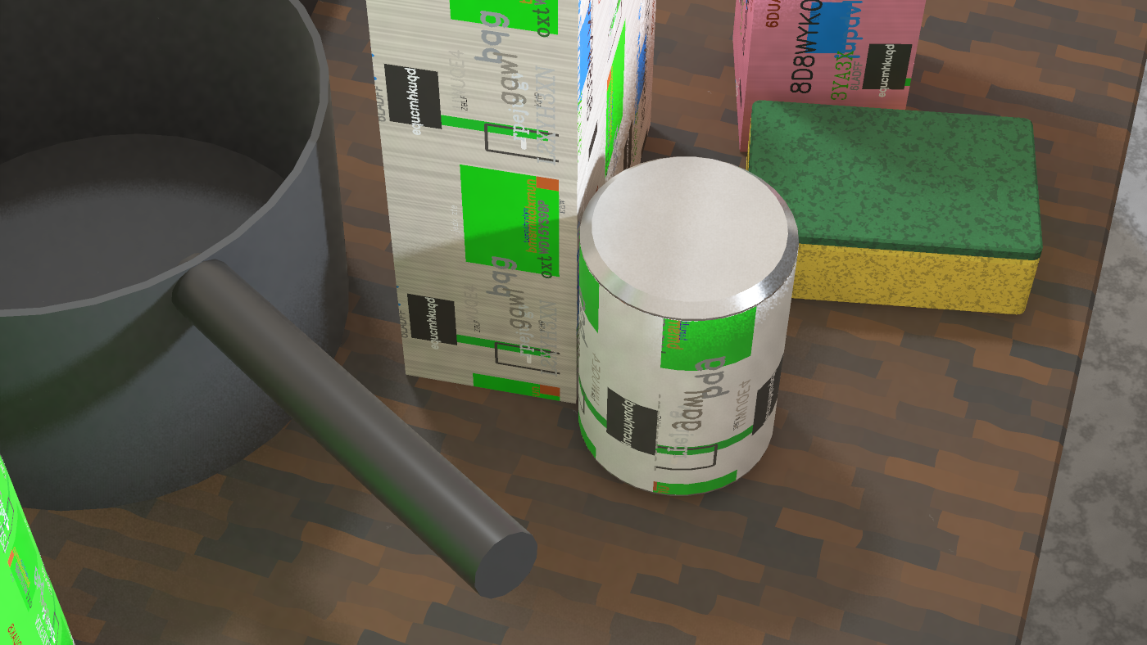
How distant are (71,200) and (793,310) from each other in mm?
301

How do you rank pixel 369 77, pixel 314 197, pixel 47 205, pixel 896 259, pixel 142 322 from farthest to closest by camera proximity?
pixel 369 77 > pixel 47 205 > pixel 896 259 > pixel 314 197 > pixel 142 322

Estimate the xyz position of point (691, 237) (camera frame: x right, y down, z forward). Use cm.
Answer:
(4.0, -2.8, 64.1)

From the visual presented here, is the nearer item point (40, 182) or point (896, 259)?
point (896, 259)

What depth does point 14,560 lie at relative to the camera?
54.9cm

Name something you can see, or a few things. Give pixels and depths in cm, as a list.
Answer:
- sponge (904, 203): 74.7 cm

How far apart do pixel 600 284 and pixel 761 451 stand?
0.372ft

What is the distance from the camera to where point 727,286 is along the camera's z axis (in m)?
0.63

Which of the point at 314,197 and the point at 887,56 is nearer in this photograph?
the point at 314,197

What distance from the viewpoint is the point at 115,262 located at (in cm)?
77.4

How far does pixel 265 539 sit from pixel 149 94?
0.705 feet

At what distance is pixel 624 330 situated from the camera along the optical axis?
63.9 centimetres

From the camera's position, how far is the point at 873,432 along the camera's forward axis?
726 mm

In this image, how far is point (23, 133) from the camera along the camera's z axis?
805mm

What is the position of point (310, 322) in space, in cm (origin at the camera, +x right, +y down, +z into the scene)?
(-9.7, 0.0, 70.9)

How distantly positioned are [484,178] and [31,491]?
0.20m

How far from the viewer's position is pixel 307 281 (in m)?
0.69

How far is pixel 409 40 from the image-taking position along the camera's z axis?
60.5 centimetres
